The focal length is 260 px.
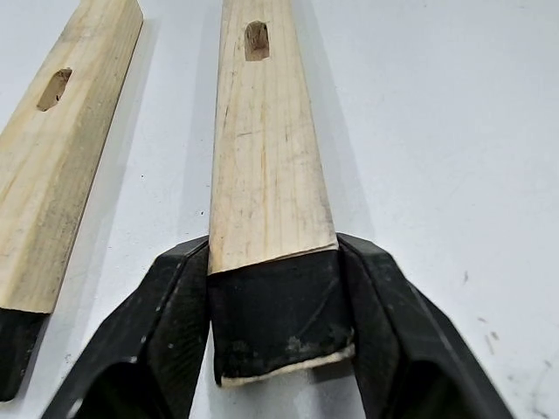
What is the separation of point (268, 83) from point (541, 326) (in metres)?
0.131

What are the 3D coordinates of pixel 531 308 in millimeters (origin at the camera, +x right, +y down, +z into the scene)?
(84, 27, 87)

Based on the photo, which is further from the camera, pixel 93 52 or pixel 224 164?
pixel 93 52

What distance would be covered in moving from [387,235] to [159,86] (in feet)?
0.485

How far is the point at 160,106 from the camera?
0.146 meters

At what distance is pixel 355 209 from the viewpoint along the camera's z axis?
0.362ft

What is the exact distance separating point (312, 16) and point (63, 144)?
15.9 cm

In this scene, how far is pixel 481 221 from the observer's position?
4.03 inches

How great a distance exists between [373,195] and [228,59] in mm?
93

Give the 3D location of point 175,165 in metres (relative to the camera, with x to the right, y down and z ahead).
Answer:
(-0.049, -0.029, 0.127)

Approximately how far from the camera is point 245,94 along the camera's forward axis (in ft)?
0.362

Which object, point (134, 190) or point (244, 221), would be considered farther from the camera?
point (134, 190)

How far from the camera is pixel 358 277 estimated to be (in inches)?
2.82

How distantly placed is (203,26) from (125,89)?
6.8cm

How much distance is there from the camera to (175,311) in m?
0.063

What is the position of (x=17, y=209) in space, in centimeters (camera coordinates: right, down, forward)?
(-9.6, -0.6, 9.7)

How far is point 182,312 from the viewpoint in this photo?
0.066 meters

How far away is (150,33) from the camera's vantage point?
179 mm

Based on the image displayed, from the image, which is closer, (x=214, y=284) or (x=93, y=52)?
(x=214, y=284)

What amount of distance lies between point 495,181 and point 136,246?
0.492ft

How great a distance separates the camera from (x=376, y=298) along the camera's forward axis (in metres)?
0.062
